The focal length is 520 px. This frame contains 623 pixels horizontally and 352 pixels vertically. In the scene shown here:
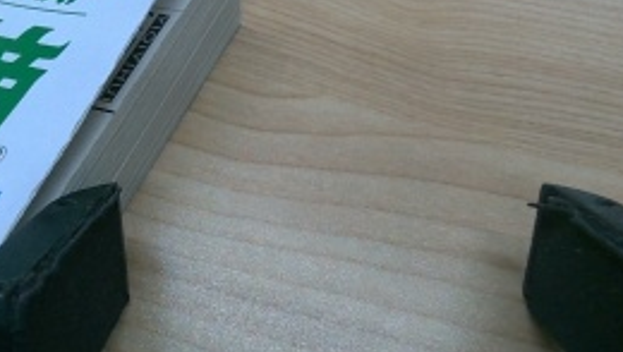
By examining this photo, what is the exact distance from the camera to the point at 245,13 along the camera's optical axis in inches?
5.42

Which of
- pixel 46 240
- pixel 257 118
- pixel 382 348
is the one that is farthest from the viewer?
pixel 257 118

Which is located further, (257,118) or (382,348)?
(257,118)

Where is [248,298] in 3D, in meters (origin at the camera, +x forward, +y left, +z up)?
(0.101, 0.012, -0.024)

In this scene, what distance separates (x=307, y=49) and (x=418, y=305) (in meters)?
0.068

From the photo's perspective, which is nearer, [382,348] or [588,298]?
[588,298]

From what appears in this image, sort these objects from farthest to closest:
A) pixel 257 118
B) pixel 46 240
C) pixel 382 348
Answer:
pixel 257 118 → pixel 382 348 → pixel 46 240

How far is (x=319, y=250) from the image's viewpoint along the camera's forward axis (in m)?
0.106

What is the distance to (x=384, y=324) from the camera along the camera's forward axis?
0.327ft

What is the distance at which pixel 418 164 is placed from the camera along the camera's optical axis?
117mm

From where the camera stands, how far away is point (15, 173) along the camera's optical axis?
85 millimetres

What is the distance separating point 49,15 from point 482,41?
10.2 cm

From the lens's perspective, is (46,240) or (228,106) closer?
(46,240)

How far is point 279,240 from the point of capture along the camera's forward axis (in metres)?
0.107

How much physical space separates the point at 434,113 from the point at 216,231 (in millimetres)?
57

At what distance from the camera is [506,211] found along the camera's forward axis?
0.112 metres

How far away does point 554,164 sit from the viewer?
119 mm

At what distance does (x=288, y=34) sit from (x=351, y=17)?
17 mm

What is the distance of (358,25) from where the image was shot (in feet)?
0.449

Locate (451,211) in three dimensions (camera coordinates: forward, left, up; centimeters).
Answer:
(11.2, -2.9, -0.8)

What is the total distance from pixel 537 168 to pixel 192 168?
76 mm

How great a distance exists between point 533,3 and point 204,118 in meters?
0.093

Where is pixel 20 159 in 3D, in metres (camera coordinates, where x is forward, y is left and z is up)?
(0.086, 0.050, 0.003)
